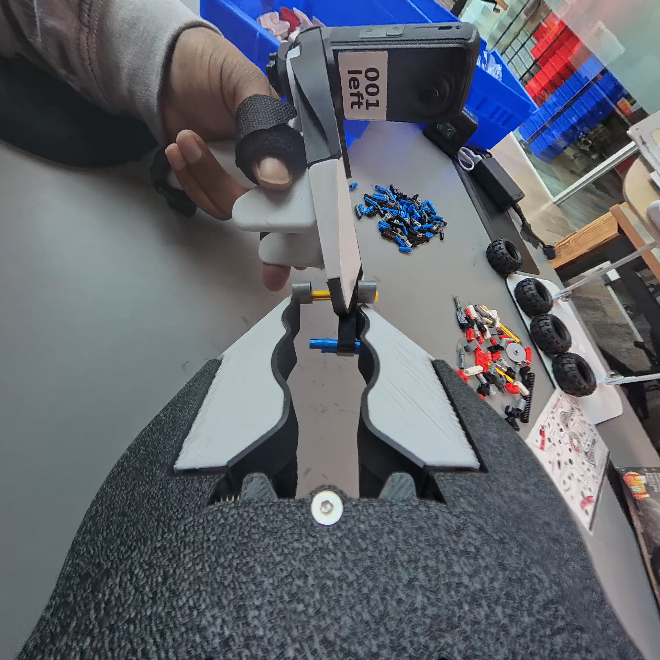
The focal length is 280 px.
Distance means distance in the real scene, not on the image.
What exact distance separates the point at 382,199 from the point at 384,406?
1.073ft

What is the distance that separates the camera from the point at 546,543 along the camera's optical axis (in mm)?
51

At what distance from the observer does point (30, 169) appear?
0.587 feet

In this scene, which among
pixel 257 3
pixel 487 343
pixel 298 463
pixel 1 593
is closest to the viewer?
pixel 1 593

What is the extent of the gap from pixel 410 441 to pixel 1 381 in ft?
0.620

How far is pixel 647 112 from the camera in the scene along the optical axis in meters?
2.823

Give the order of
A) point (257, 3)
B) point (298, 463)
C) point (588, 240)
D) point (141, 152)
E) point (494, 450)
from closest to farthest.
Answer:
point (494, 450) < point (298, 463) < point (141, 152) < point (257, 3) < point (588, 240)

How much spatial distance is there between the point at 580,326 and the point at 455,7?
3449 millimetres

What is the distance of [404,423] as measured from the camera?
0.072 m

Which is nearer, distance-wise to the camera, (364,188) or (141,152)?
(141,152)

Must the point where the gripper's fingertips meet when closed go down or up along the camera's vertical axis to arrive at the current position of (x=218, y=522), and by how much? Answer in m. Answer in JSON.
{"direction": "down", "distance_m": 0.049}

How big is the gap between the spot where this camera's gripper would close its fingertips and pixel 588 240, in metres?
2.700

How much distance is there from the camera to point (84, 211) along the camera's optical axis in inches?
7.20

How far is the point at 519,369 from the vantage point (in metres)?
0.331

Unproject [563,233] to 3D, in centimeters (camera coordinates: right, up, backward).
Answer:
(252.5, 104.8, -299.8)

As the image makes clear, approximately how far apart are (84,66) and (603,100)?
527.8 cm

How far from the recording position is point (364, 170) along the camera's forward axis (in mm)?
364

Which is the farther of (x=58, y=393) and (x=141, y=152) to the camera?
(x=141, y=152)

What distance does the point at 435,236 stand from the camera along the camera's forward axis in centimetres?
37.6

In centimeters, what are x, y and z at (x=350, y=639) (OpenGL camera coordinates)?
(0.3, -4.2, -3.8)

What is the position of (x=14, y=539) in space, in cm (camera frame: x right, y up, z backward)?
(-13.2, -8.7, -11.6)

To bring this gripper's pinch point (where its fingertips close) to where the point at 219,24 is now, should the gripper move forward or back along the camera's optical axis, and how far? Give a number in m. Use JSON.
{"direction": "forward", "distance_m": 0.136}

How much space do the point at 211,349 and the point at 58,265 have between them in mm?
98

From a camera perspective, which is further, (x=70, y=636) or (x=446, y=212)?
(x=446, y=212)

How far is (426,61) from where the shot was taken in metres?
0.159

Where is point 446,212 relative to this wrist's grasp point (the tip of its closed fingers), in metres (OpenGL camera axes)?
(0.175, 0.164, -0.266)

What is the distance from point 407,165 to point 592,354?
41.6cm
